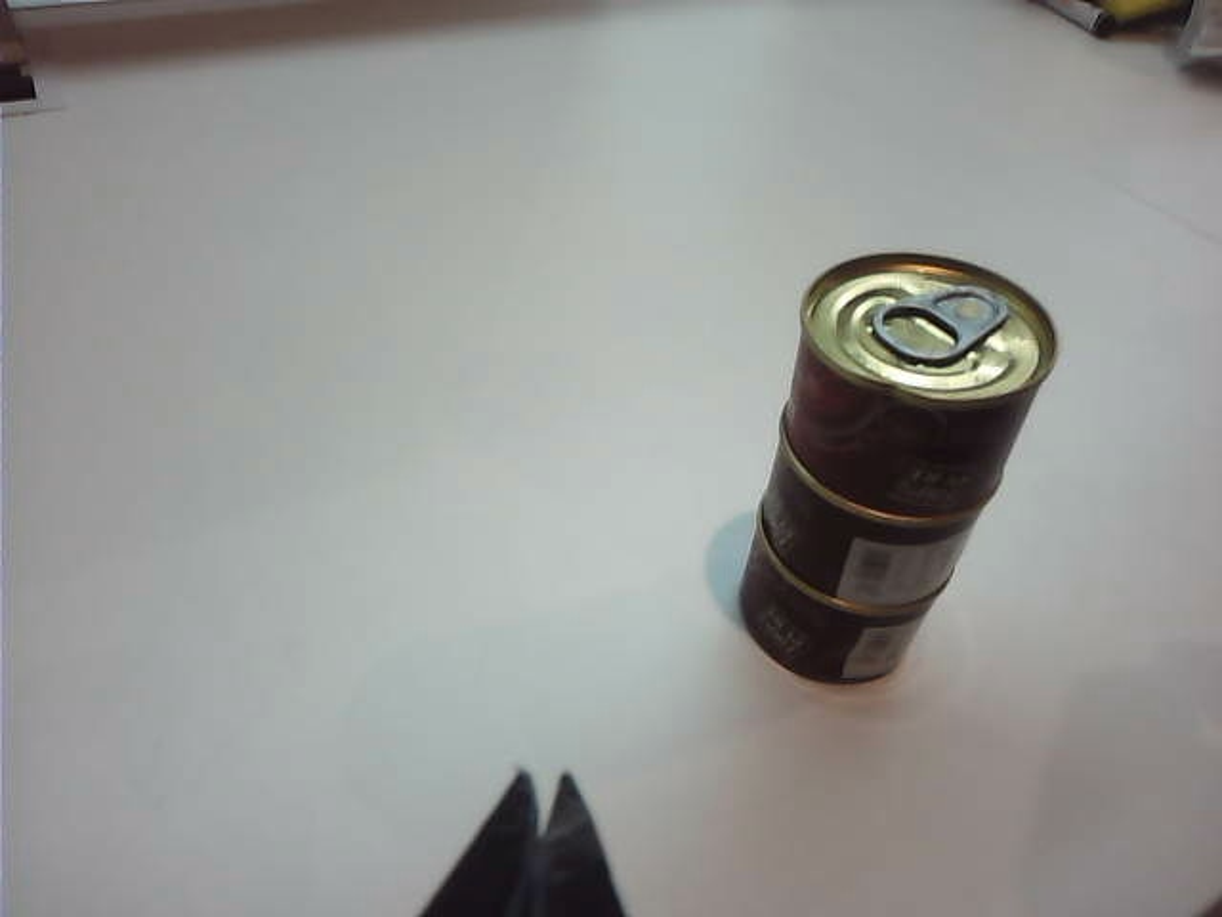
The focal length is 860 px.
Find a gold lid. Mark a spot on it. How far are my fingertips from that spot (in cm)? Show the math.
Where the fingertips would meet: pixel (542, 808), depth ≈ 9.5 cm
Gold lid: pixel (940, 329), depth ≈ 19.2 cm
Forward = object depth − fingertip depth = 19.2 − 9.5 = 9.7 cm
Right of the fingertips ≈ 7.8 cm
Down from the fingertips ≈ -6.7 cm
Straight-line distance = √(forward² + right² + down²) = √(9.7² + 7.8² + (-6.7)²) = 14.1 cm
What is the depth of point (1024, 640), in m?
0.259
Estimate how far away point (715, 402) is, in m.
0.330
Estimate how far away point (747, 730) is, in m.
0.232
